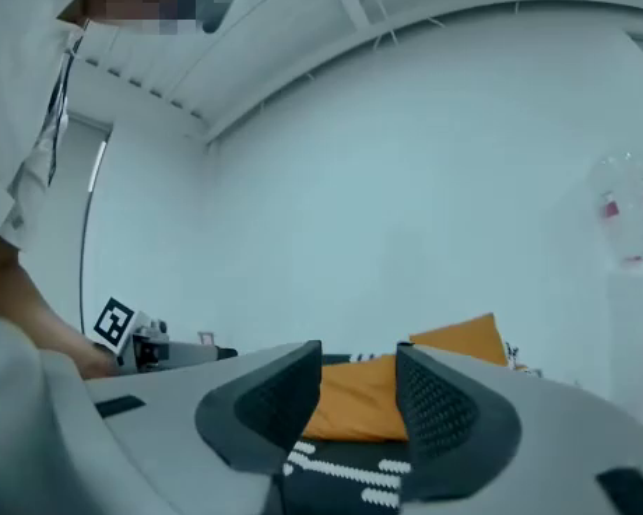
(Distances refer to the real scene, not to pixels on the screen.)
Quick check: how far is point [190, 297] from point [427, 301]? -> Around 192.4 cm.
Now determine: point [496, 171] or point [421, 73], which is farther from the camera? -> Point [421, 73] is more distant.
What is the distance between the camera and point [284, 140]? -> Estimated at 158.4 cm.
